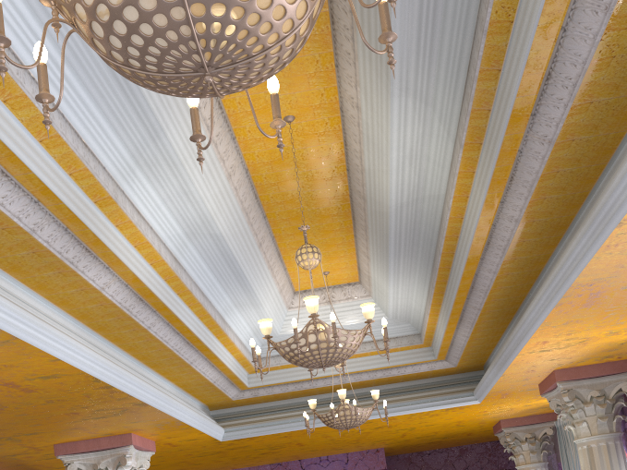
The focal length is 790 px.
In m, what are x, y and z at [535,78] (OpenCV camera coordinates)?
(1.21, -0.82, 4.62)

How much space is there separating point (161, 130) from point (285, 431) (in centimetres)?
718

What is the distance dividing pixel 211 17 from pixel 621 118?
3514 millimetres

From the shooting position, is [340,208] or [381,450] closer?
[340,208]

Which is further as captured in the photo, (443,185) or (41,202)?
(443,185)

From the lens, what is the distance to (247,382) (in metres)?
11.5

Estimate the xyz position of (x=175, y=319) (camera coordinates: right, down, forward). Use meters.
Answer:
(-1.36, 0.84, 7.86)

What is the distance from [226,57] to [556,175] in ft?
12.6

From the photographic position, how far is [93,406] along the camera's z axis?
8.06 m

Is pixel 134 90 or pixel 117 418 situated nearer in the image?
pixel 134 90

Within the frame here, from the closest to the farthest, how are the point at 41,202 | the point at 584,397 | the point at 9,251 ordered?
the point at 41,202 → the point at 9,251 → the point at 584,397

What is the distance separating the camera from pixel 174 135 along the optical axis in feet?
19.3

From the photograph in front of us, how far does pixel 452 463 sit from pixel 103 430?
10817mm

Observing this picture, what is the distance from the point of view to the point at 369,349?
1138cm

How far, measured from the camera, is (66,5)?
7.47 feet

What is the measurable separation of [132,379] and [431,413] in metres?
5.86

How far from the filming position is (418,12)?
4.89 meters

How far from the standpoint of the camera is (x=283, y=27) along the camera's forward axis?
7.43ft

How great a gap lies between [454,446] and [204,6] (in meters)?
17.3

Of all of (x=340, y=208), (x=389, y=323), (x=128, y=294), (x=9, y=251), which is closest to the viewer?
(x=9, y=251)

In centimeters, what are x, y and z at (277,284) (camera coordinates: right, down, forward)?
(-45, 63, 999)

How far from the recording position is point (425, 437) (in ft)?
50.2

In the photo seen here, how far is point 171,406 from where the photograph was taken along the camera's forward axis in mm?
9023
